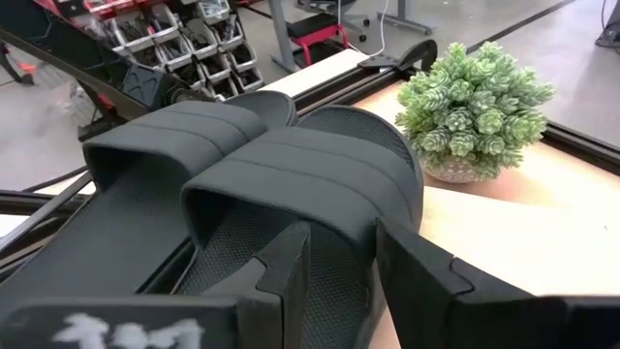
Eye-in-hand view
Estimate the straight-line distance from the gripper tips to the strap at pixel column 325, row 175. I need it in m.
0.024 m
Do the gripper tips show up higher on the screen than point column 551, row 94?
no
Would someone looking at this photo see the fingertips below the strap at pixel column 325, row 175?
yes
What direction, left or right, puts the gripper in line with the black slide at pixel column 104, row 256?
left
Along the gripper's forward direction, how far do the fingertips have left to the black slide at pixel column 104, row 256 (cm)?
4.3 cm
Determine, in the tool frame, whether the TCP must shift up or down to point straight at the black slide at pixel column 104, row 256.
down
